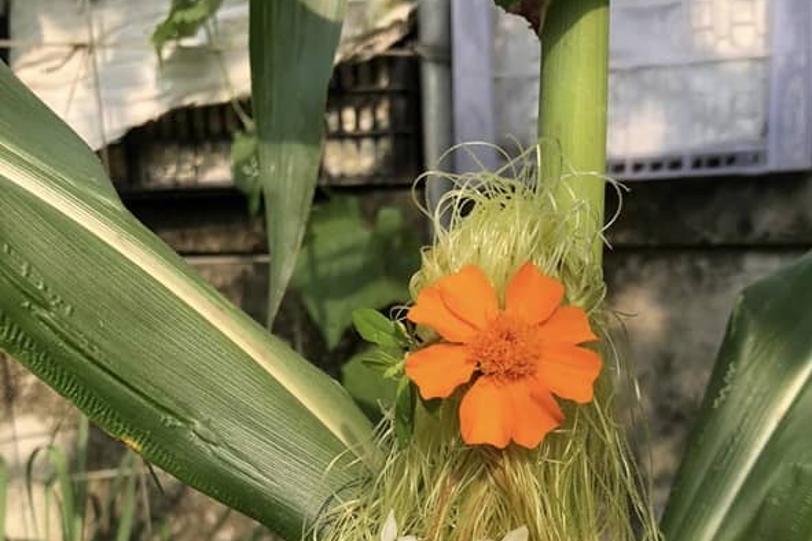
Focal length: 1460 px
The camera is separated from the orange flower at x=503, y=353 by 42 centimeters.
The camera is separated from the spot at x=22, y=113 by 49 centimeters.
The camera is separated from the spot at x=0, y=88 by 49 centimeters.
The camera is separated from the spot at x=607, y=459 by 47 centimeters.
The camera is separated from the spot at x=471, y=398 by 42 centimeters.
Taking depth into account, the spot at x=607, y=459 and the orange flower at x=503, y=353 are 7 centimeters apart.
